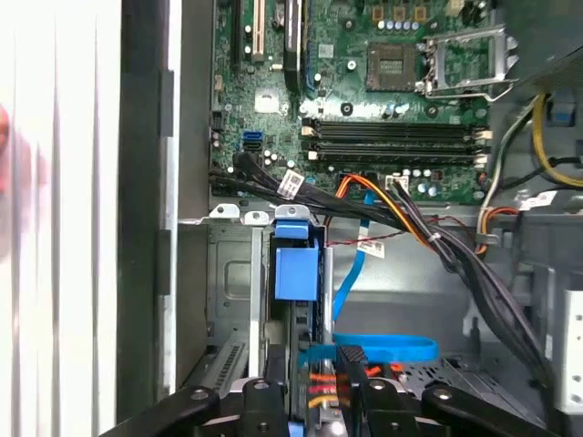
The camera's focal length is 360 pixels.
**Question:** Let me know the depth of the surface at [190, 259].
A: 17cm
B: 28cm
**Answer:** B

**Question:** Let me know the depth of the surface at [75, 210].
A: 73cm
B: 17cm
C: 35cm
D: 153cm
**Answer:** C

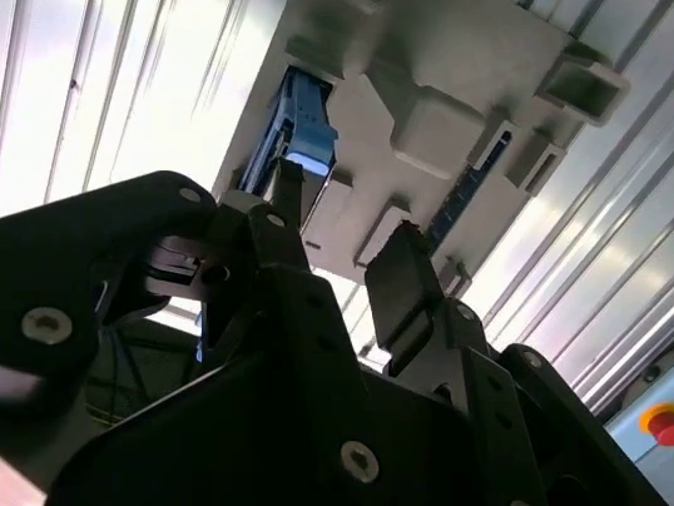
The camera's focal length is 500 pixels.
**Question:** Let me know the depth of the surface at [446, 208].
A: 75cm
B: 8cm
C: 17cm
D: 36cm
**Answer:** D

**Question:** Let me know the depth of the surface at [500, 60].
A: 63cm
B: 124cm
C: 244cm
D: 32cm
**Answer:** D

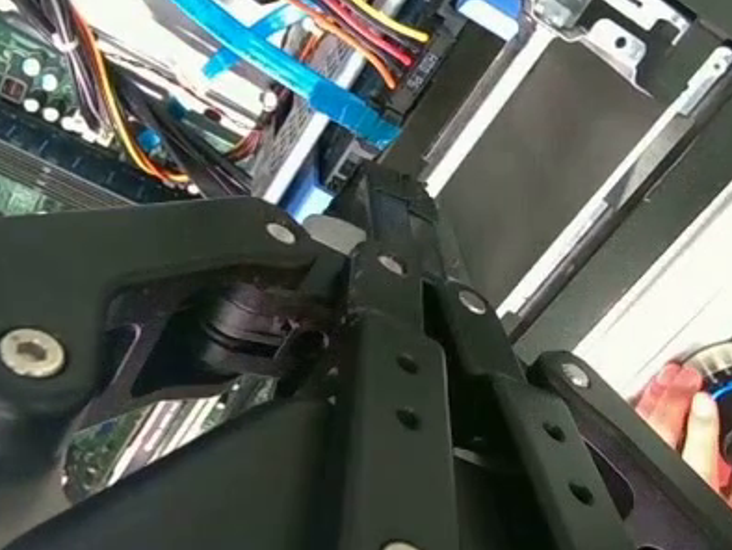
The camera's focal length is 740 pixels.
**Question:** Let me know the depth of the surface at [441, 407].
A: 4cm
B: 9cm
C: 2cm
**Answer:** B

**Question:** Let me know the depth of the surface at [649, 39].
A: 13cm
B: 20cm
C: 8cm
**Answer:** B

